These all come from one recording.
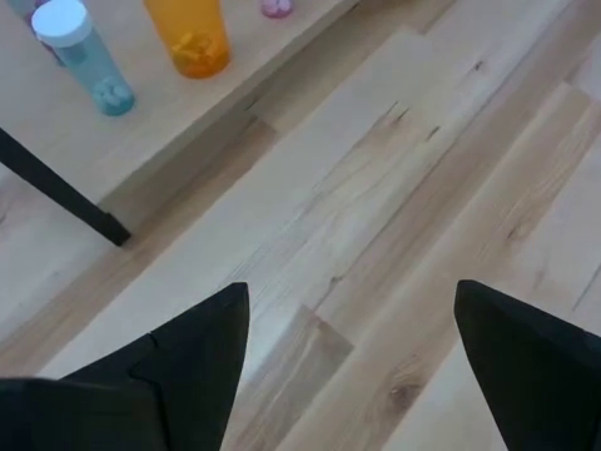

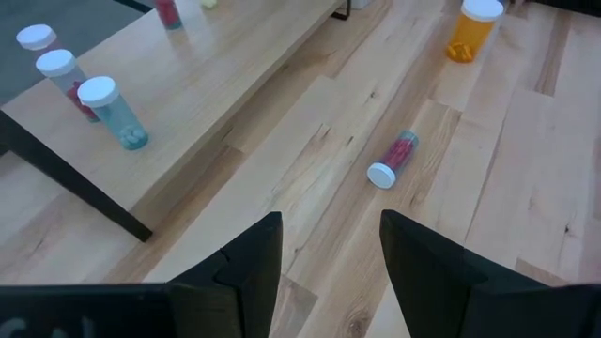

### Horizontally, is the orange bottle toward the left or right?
Right.

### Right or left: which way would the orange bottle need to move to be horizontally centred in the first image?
Right.

